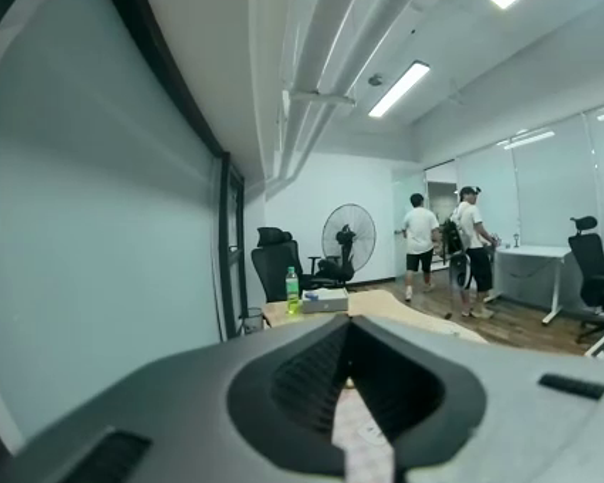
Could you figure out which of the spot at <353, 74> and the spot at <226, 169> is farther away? the spot at <226, 169>
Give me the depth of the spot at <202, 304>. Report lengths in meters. 1.31 meters
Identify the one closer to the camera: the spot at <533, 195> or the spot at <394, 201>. the spot at <533, 195>
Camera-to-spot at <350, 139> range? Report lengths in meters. 3.47 meters
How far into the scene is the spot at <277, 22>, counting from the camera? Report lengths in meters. 0.59 meters
